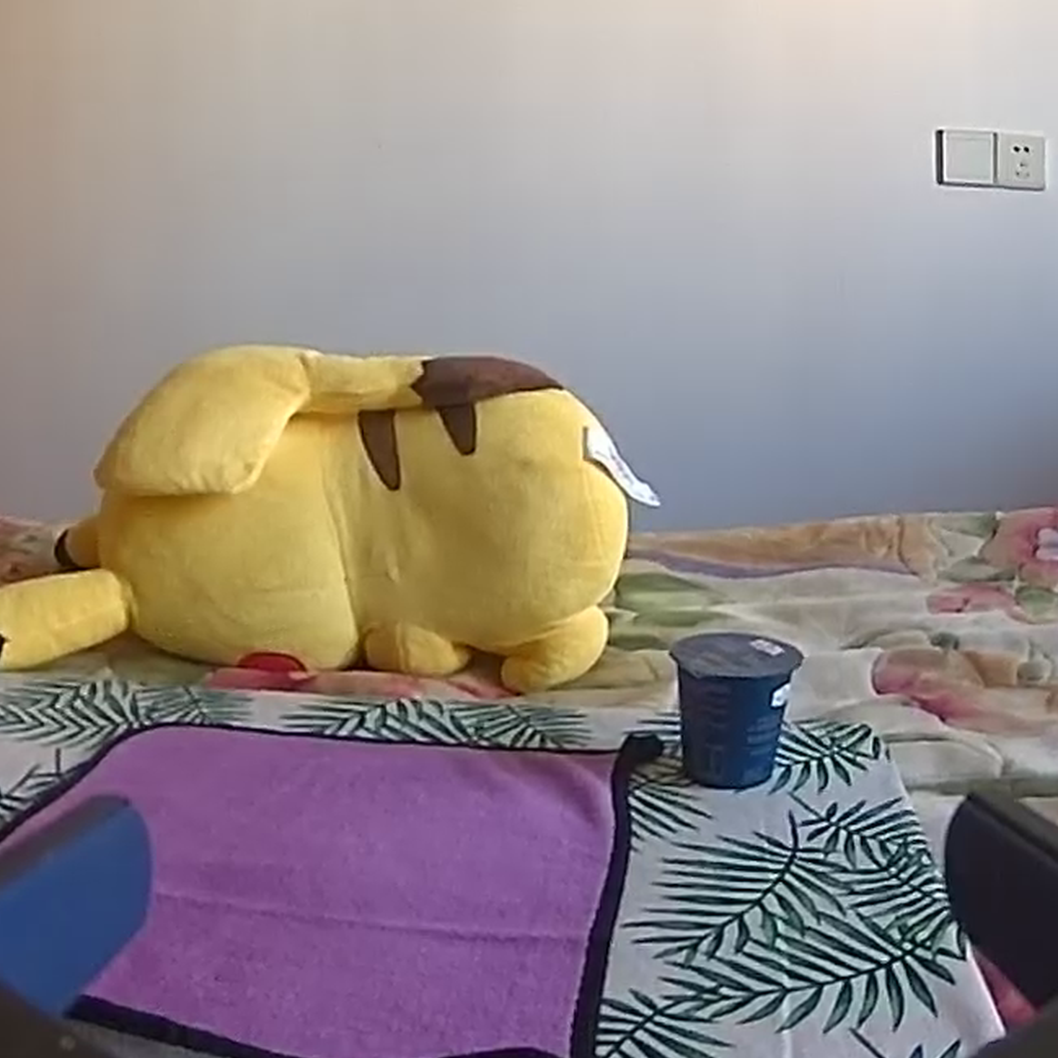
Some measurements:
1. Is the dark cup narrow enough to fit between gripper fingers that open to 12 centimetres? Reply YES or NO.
YES
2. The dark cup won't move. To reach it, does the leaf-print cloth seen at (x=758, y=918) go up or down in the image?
Up
